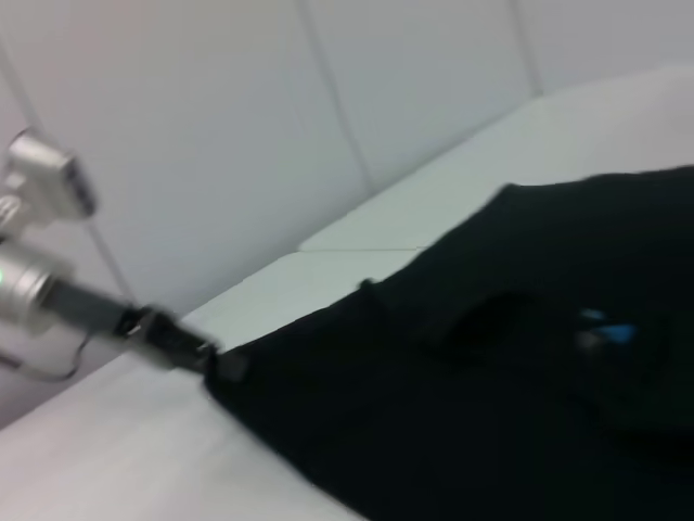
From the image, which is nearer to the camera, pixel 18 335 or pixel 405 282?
pixel 405 282

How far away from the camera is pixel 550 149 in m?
0.85

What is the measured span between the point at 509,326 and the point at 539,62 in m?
0.85

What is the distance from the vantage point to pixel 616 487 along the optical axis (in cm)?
28.2

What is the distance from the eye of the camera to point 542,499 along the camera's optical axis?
0.29m

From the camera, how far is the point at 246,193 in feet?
3.06

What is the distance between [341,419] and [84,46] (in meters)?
0.61

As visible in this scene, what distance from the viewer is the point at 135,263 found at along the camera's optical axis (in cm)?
85.7

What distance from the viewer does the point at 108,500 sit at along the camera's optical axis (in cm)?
47.0

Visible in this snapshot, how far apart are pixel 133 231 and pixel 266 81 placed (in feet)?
0.92

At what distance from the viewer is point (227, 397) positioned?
524 mm

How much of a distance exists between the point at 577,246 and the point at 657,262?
0.08 metres

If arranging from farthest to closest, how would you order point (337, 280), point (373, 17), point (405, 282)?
point (373, 17) > point (337, 280) > point (405, 282)

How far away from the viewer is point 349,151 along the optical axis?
101.9 cm

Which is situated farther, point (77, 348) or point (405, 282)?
point (77, 348)

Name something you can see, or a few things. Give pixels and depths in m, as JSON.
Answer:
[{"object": "pale panelled wall", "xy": [271, 130], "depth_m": 0.946}]

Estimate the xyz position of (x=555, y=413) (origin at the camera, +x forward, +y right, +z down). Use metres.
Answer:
(0.345, 0.105, 0.079)

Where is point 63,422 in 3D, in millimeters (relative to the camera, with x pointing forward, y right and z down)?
(656, -287, 159)
